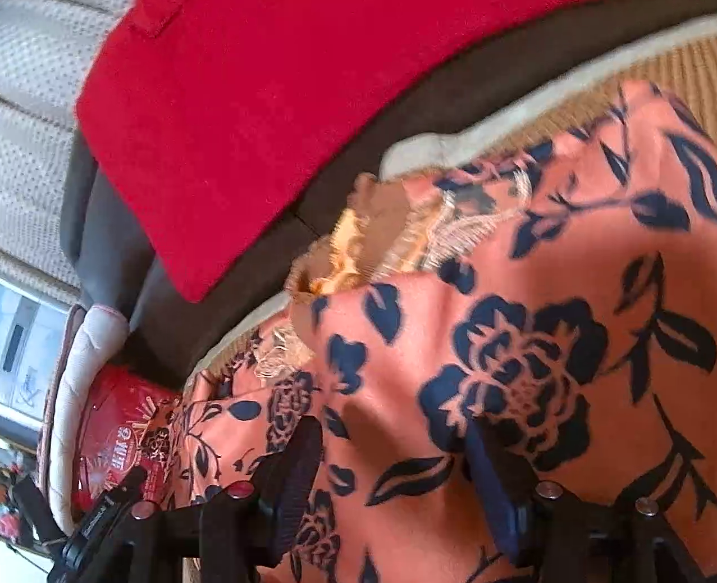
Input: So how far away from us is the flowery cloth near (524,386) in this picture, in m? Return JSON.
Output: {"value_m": 0.107}
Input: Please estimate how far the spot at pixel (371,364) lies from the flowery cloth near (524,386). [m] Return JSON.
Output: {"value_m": 0.063}
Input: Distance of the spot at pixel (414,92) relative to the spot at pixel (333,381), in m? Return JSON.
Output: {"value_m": 0.272}
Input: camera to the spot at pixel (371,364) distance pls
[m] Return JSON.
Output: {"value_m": 0.142}
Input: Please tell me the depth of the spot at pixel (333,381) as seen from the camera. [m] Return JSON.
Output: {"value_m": 0.150}
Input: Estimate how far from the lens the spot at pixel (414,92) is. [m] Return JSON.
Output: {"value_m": 0.285}
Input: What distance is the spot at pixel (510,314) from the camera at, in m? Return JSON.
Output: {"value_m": 0.123}
